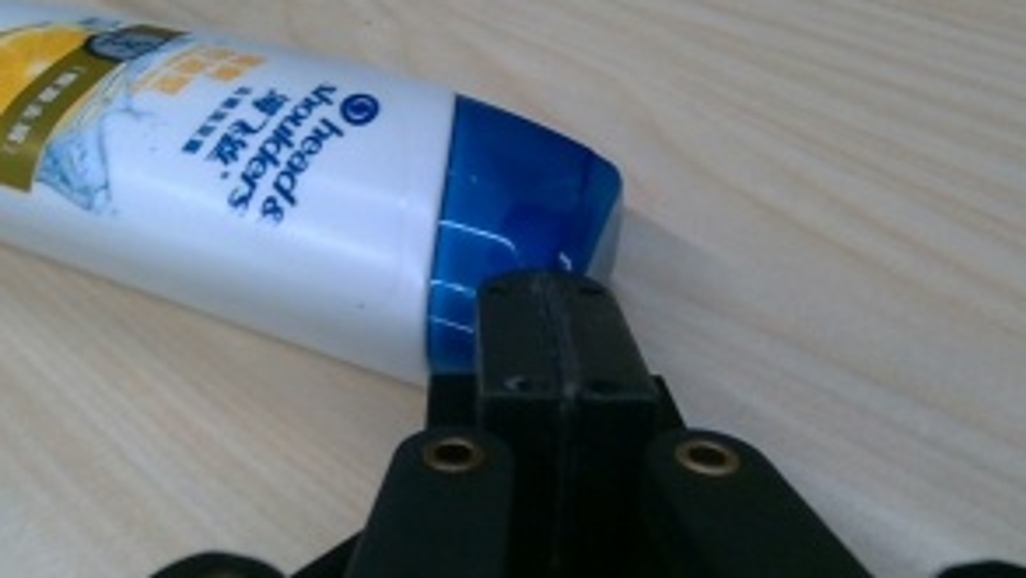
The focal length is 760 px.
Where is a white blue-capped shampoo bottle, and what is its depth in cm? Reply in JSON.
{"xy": [278, 183], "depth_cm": 12.7}
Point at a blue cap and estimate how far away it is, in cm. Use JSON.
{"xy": [530, 197], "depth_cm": 11.0}
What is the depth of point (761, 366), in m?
0.14
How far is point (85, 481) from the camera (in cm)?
13.8
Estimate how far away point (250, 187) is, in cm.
12.8
